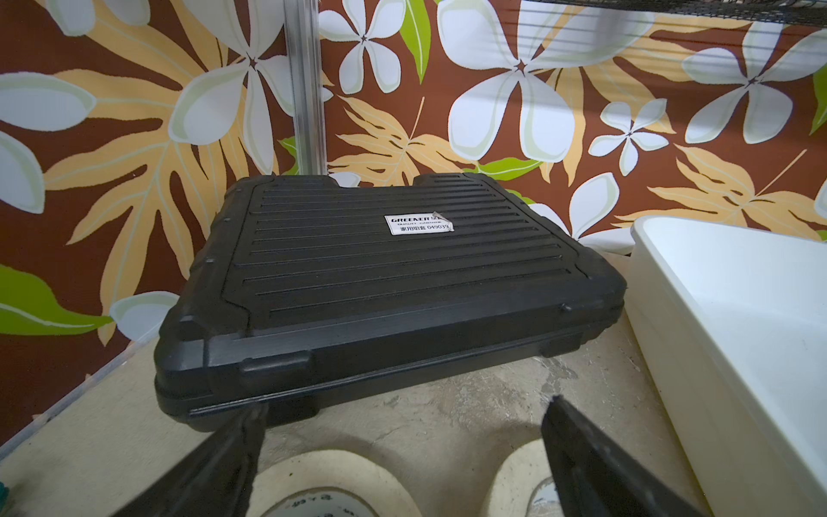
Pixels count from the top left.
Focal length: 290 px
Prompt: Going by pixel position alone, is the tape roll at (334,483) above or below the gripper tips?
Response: Below

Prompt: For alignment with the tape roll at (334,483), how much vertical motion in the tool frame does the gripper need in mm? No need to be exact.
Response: Down by 80 millimetres

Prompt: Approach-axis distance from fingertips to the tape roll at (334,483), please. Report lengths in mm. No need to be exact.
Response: Around 22 millimetres

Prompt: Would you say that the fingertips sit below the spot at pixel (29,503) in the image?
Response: No

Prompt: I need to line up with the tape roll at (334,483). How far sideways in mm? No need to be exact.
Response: Left by 39 millimetres

